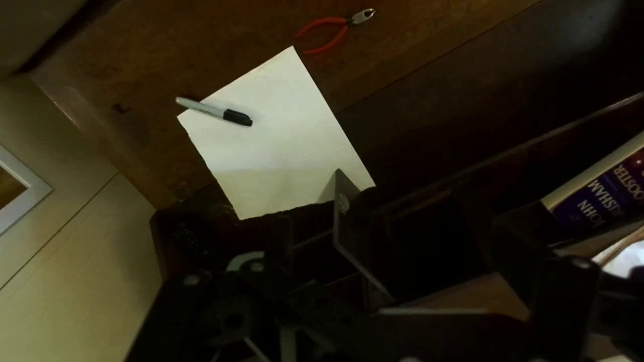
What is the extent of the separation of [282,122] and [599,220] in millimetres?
524

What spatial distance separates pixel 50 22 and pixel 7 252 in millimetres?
611

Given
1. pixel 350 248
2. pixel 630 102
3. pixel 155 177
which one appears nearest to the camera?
pixel 350 248

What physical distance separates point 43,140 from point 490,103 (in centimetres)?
128.6

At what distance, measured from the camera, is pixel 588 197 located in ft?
1.732

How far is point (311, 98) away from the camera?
65.7 cm

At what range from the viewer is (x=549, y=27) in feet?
1.914

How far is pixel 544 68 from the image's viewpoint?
0.614 metres

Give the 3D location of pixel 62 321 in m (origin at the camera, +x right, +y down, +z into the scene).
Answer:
(-0.744, 0.394, 1.049)

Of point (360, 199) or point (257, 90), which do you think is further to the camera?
point (360, 199)

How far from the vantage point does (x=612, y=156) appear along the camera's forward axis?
1.695 ft

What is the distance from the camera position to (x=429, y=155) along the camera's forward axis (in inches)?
27.49

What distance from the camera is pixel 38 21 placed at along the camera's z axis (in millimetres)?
916

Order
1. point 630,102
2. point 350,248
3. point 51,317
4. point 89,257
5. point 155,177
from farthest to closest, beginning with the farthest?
point 89,257 > point 51,317 > point 155,177 > point 630,102 > point 350,248

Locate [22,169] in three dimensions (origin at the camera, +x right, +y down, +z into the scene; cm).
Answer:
(-84.2, -3.7, 103.0)

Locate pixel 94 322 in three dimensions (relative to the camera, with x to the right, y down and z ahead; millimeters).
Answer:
(-696, 424, 1120)

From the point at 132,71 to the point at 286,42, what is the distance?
28.1 cm

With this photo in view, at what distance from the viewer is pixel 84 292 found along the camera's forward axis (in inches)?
44.43

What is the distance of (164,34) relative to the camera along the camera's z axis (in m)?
0.619

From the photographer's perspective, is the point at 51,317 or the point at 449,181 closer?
the point at 449,181

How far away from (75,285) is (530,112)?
4.205 feet

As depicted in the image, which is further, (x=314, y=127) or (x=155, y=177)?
(x=155, y=177)

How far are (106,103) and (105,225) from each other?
74.1 cm
